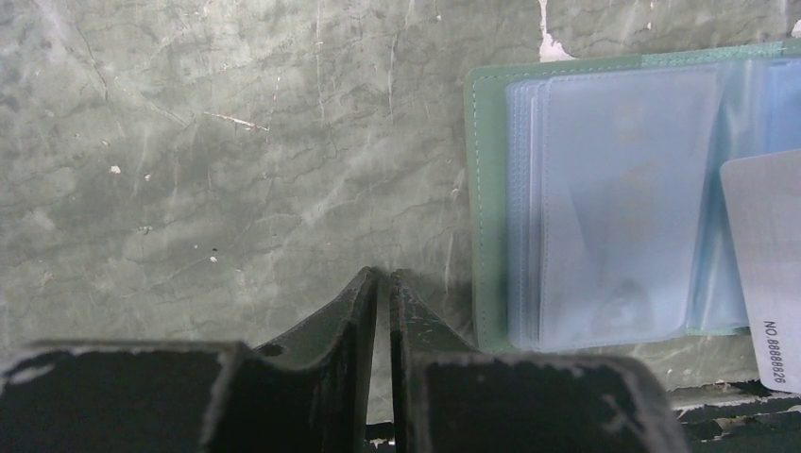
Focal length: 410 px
[INFO] TCP lateral offset to the thin pale grey credit card (centimetres; count left as positive): -13
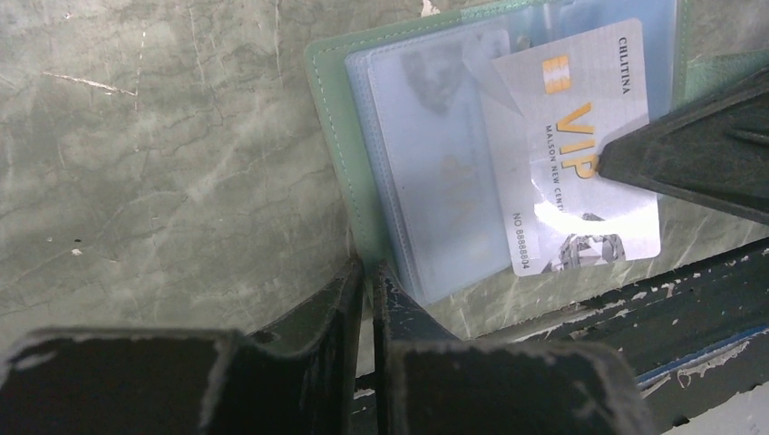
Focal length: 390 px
[INFO] TCP lateral offset to the silver-white plastic credit card at (x=567, y=117) (centimetres; positive means left): -7
